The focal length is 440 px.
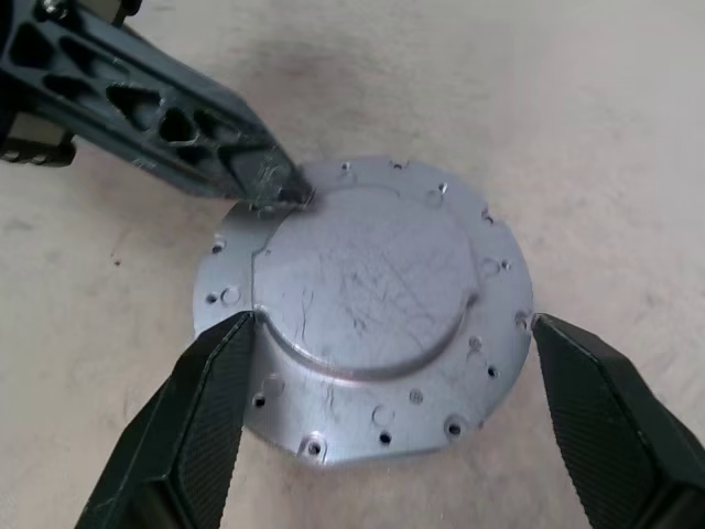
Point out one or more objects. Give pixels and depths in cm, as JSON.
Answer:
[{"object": "lid", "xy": [364, 313], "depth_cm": 10.1}]

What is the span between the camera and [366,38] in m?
0.246

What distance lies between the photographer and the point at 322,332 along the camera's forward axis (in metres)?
0.099

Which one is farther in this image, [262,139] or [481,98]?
[481,98]

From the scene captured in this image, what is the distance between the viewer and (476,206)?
0.412 feet

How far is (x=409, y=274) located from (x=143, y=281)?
0.112 meters

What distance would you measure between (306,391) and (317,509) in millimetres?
59

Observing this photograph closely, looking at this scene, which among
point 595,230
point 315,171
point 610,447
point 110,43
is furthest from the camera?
point 595,230

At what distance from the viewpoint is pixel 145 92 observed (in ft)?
0.324

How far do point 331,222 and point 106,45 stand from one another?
0.211 feet

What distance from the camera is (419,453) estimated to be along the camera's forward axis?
3.57 inches

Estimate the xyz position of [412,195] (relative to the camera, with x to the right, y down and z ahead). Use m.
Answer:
(0.019, -0.020, 0.127)

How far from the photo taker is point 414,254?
109mm

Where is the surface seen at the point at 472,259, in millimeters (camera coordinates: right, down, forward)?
(31, -1, 109)

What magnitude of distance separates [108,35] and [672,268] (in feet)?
0.692

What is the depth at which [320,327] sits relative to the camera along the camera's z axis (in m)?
0.100

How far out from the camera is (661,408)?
0.230 feet

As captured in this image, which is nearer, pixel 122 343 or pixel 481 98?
pixel 122 343
